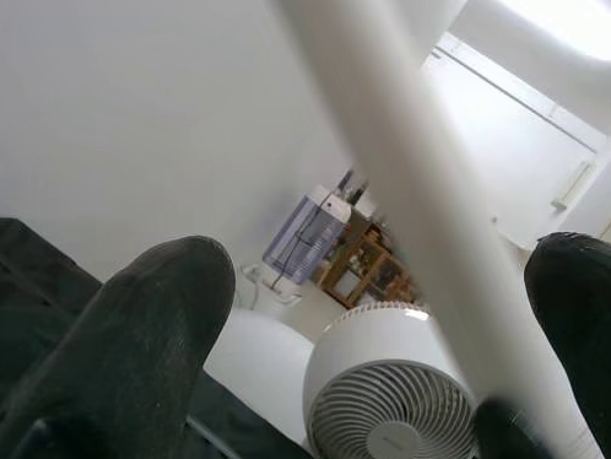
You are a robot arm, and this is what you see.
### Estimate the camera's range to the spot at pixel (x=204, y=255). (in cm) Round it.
9 centimeters

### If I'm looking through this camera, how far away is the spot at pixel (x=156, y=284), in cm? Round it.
7 centimeters

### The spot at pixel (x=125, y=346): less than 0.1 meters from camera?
Yes

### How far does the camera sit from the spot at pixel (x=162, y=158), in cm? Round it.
85 centimeters

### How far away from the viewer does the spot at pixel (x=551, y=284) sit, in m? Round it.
0.09 meters

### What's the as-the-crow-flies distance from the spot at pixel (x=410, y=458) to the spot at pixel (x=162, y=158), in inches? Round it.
25 inches

